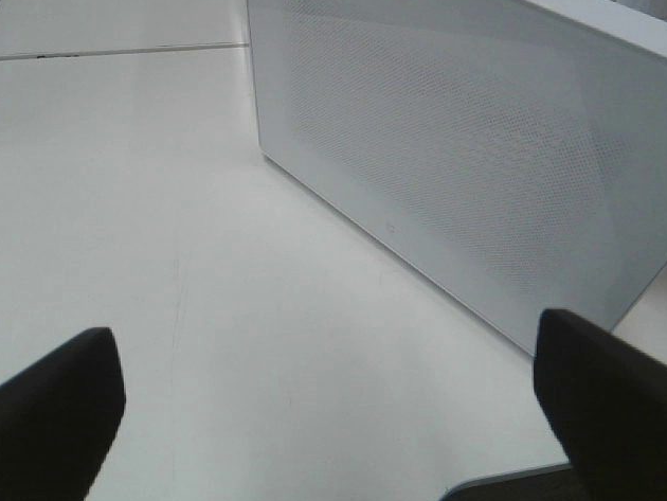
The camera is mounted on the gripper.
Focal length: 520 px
Q1. How far into the scene is the surface at (285, 310), counting from the camera? (Unit: centimeters) Return JSON.
A1. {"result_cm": 43.6}

Q2. Estimate the distance between the camera and the surface at (299, 68). (Unit: centimeters) Return JSON.
A2. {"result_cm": 41.6}

Q3. distance camera the surface at (330, 328)
(Unit: centimeters) Return JSON.
A3. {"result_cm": 42.8}

